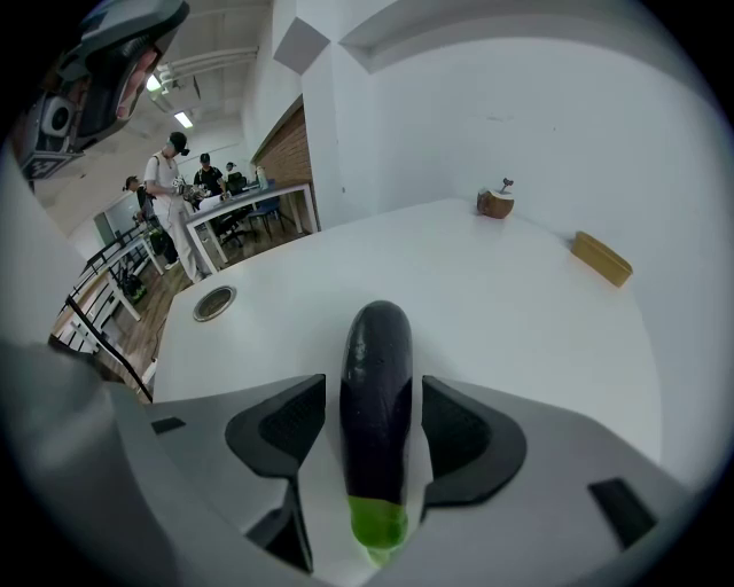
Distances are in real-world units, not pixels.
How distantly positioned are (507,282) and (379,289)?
0.564 feet

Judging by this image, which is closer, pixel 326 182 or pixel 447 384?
pixel 447 384

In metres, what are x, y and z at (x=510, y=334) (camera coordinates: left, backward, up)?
(-0.134, -0.136, -0.041)

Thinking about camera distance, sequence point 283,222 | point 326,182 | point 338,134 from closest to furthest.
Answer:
point 338,134, point 326,182, point 283,222

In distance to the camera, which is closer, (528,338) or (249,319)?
(528,338)

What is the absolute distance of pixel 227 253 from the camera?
7.238 ft

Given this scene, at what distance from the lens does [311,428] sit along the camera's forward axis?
81 millimetres

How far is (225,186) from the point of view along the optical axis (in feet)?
10.284

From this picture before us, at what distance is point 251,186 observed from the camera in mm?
2859

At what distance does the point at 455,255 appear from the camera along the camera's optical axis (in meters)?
0.246

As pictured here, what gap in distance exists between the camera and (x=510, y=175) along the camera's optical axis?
1.243 ft

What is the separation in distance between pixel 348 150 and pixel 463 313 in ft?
2.968

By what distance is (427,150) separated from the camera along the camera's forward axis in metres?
0.554

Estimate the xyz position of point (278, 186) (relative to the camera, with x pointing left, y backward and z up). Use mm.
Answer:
(952, -1499, 1082)

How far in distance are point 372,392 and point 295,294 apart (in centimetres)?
14.4

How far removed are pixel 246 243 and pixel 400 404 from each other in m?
3.232

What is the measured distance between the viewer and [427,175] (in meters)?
0.616

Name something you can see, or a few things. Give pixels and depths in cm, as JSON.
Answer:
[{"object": "dark purple eggplant", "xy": [376, 390], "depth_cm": 8.9}, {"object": "white table", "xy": [516, 299], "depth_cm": 16.9}]
